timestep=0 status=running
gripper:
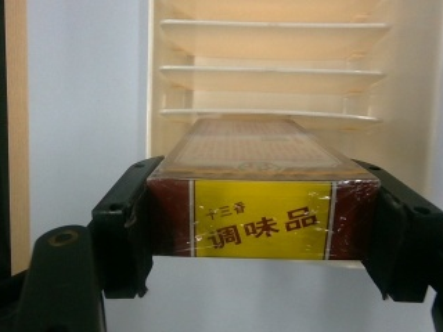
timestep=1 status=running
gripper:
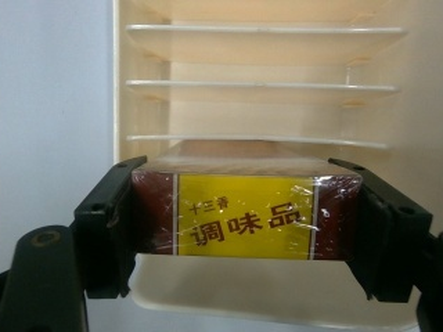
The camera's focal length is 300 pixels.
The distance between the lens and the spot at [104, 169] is 20.8 cm.
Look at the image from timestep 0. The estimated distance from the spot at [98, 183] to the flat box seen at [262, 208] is 20.8 cm.
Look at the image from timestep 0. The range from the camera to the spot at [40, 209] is 25.0 cm.
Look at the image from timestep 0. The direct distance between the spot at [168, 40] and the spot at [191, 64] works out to 3.3 cm.
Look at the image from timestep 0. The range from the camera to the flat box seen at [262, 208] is 6.6 cm.
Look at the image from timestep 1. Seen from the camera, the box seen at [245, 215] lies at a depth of 6.7 cm.
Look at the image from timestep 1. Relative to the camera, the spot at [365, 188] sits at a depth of 7.4 cm.
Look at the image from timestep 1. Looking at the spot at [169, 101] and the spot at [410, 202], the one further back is the spot at [169, 101].
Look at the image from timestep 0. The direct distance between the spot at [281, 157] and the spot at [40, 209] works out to 23.7 cm.
